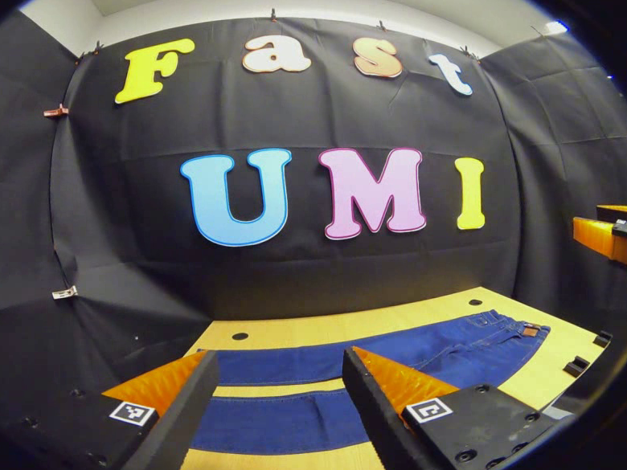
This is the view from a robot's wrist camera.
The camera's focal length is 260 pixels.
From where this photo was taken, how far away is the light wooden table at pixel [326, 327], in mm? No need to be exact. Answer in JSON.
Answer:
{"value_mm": 765}
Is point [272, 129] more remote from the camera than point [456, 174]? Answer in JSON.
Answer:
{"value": false}
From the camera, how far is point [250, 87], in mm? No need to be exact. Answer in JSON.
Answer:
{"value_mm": 653}
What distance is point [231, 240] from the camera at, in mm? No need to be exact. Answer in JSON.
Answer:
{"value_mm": 719}
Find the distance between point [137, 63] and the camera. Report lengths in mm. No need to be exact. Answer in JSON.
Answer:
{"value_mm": 565}
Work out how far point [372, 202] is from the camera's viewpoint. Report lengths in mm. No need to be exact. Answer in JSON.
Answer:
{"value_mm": 769}
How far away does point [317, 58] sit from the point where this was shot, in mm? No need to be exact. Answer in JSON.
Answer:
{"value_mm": 681}
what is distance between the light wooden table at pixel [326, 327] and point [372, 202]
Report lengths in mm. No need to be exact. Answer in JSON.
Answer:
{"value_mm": 461}
